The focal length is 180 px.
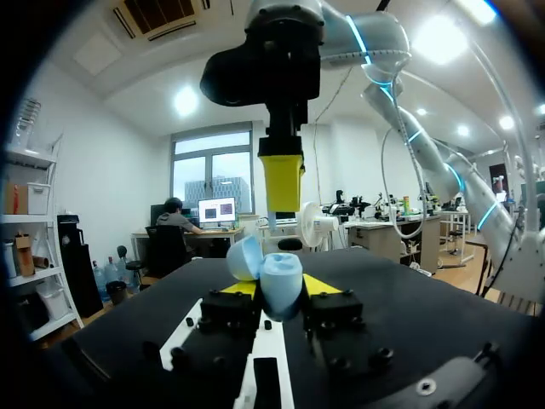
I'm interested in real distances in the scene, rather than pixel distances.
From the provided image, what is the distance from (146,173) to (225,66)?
314.2 cm

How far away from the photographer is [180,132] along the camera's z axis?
2766mm

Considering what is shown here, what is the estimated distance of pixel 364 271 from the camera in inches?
15.83

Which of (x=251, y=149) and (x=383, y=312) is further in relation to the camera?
(x=251, y=149)

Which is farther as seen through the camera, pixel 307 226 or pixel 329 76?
pixel 329 76

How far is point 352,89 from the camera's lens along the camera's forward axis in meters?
1.913

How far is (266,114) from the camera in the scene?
263.0 centimetres

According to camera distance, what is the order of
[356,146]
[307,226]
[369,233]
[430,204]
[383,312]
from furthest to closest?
[356,146]
[430,204]
[369,233]
[307,226]
[383,312]

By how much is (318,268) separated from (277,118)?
0.452 metres

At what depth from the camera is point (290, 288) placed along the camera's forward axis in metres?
0.095

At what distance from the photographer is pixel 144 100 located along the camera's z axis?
1.534 metres

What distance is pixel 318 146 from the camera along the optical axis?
2862 millimetres

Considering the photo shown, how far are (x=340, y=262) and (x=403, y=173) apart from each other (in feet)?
10.771

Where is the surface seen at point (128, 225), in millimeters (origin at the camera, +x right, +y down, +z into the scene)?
(-2159, 242, 1852)

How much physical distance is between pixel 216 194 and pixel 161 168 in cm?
125.1

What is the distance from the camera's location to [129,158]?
6.217 feet

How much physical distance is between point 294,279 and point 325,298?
0.075 feet

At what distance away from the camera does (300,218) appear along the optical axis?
1188 millimetres

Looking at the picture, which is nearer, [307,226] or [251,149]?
[307,226]

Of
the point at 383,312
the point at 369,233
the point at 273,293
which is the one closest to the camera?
the point at 273,293

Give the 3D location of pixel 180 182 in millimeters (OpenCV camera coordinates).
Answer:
(-1868, -475, 2948)

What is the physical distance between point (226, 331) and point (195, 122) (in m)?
3.171

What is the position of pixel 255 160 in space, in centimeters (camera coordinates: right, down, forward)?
(-42.0, -79.0, 288.4)
